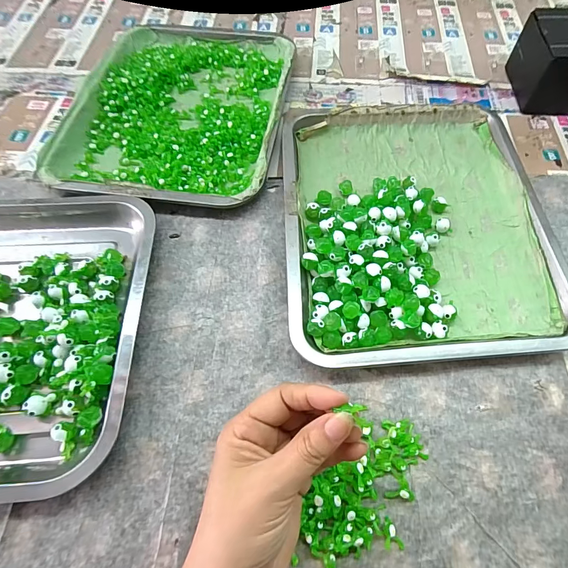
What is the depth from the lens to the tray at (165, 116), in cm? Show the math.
Edge pixels: (40, 151), (273, 149)
Real span across the line of sight ≈ 28.7 cm
Span in the image = √((273 - 40)² + (151 - 149)²) = 233 px
Focal length ≈ 350 px
Depth = focal length × real span / span in the image = 350 × 28.7 / 233 = 43.1 cm
